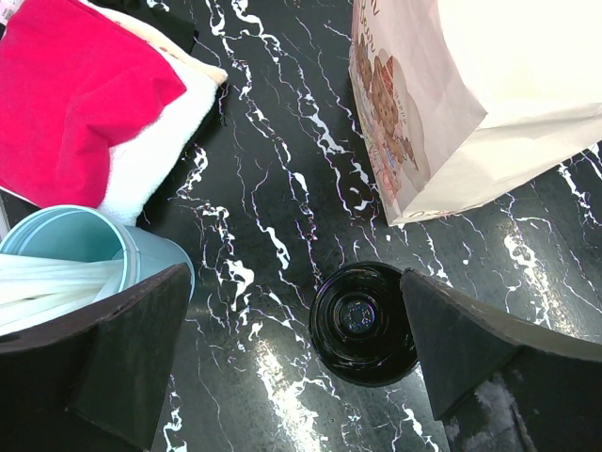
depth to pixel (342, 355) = 30.2 centimetres
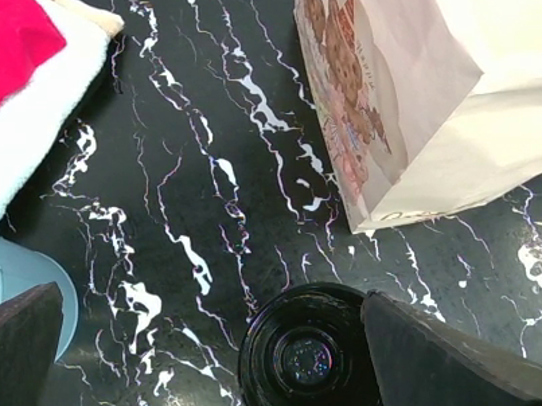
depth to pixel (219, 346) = 40.8 centimetres
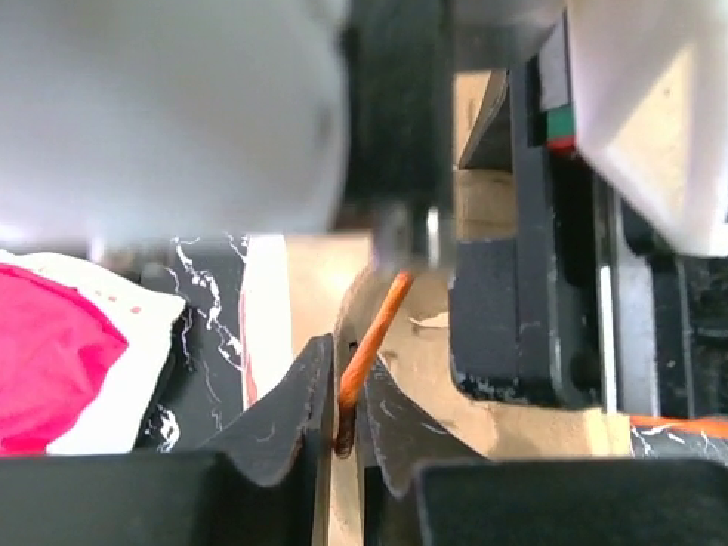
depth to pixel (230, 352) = 51.0 centimetres
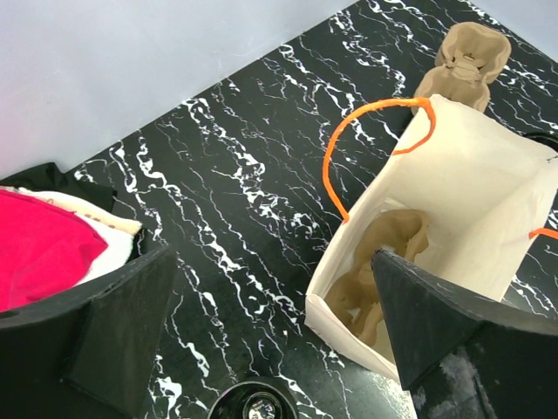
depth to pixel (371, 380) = 45.4 centimetres
